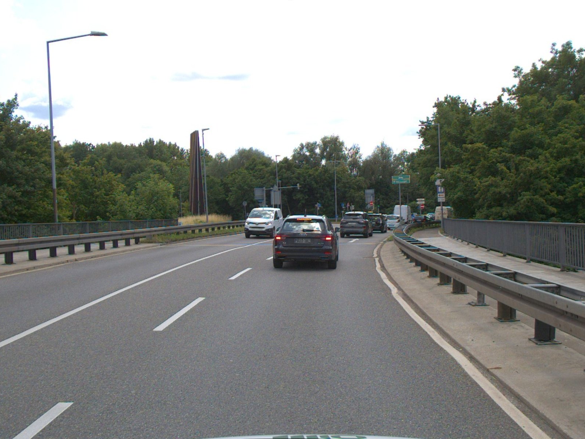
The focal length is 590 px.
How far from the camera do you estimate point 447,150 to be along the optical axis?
152 ft

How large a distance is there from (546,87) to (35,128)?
47.2 metres

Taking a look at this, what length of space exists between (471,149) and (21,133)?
96.4ft

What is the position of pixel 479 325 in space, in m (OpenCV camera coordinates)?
(2.40, 1.30, 7.63)

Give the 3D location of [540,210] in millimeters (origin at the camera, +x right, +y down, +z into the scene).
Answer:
(15479, -553, 37032)

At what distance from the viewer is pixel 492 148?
42.1 metres

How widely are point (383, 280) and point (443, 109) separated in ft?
140

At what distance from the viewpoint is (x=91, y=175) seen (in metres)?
40.5

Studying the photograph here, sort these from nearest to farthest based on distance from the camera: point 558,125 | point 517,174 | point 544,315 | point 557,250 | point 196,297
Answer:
point 544,315
point 196,297
point 557,250
point 517,174
point 558,125

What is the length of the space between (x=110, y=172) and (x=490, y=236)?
2760cm

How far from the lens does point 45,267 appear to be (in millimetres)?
16417

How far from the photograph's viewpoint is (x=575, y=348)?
6071 millimetres

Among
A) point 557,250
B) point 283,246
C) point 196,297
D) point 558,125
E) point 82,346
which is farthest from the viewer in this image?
point 558,125

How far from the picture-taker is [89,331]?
7.64 metres

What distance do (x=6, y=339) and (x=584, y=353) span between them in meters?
6.50

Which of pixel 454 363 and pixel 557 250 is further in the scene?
pixel 557 250

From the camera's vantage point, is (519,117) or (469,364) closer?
(469,364)

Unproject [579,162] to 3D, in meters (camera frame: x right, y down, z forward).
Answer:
(18.55, -3.48, 38.27)

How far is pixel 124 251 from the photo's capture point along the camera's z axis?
74.8 ft

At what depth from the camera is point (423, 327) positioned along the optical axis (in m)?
7.82

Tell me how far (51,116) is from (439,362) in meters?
23.1

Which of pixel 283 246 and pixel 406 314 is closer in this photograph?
pixel 406 314

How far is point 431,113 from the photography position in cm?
5384
